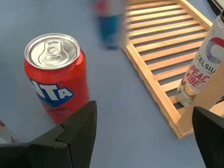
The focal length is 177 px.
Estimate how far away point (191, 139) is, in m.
0.27
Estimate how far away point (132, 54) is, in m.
0.35
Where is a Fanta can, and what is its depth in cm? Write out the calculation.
Position in the image: (56, 80)
Opposite edges: (34, 87), (85, 59)
Size in the image = √((85 - 34)² + (87 - 59)²) = 58 px
Physical size ≈ 6.2 cm
Distance from the camera = focal length × physical size / size in the image = 177 × 6.2 / 58 = 18.9 cm
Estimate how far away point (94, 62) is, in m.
0.35
